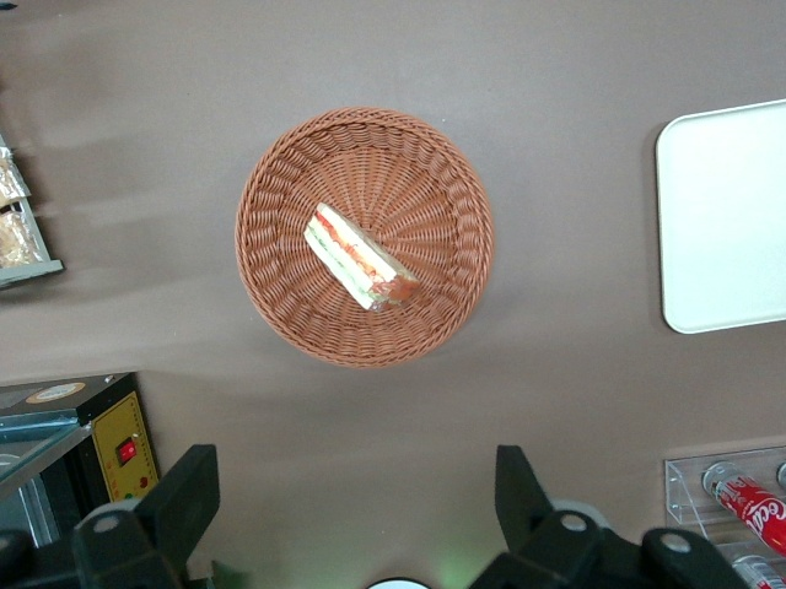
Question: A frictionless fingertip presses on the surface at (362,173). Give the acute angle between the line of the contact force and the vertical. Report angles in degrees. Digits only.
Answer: 1

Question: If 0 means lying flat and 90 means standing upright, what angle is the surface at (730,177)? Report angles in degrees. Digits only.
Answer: 0

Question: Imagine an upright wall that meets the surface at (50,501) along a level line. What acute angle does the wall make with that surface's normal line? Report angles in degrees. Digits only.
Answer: 3

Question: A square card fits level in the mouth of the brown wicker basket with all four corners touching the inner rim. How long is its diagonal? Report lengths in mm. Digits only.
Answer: 275

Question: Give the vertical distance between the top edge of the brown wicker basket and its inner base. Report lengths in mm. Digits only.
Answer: 44

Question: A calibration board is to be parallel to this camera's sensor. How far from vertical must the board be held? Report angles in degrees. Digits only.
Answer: 79

